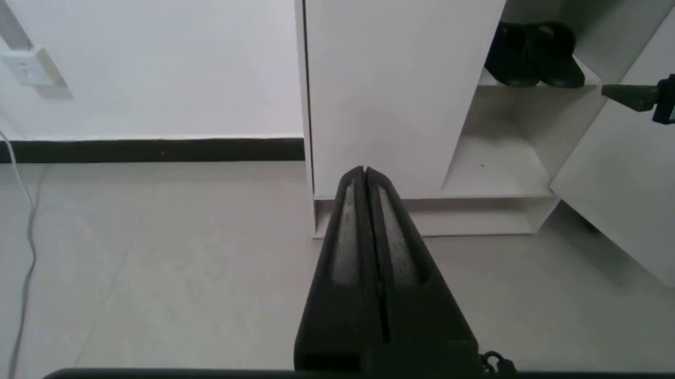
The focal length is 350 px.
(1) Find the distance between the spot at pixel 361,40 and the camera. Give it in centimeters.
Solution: 38.5 cm.
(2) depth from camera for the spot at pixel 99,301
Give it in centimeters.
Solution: 58.2 cm.
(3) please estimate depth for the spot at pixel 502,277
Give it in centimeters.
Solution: 63.3 cm.
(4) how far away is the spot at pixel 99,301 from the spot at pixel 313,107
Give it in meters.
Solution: 0.499 m.
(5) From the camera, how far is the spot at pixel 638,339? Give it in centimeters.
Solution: 57.0 cm.
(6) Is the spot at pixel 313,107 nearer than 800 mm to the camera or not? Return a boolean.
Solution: True
